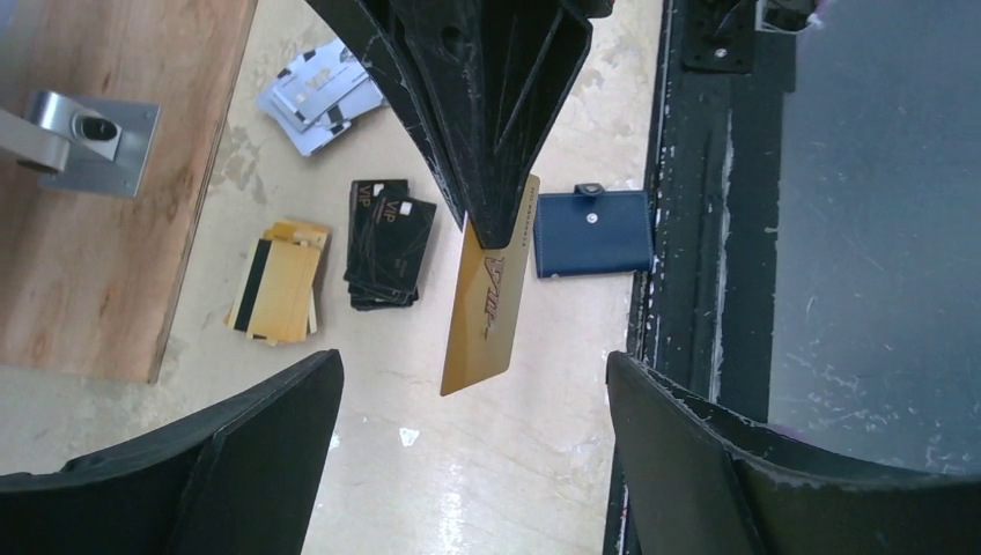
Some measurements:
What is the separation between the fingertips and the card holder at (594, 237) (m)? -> ~0.33 metres.
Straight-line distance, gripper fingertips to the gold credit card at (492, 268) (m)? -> ~0.05 metres.
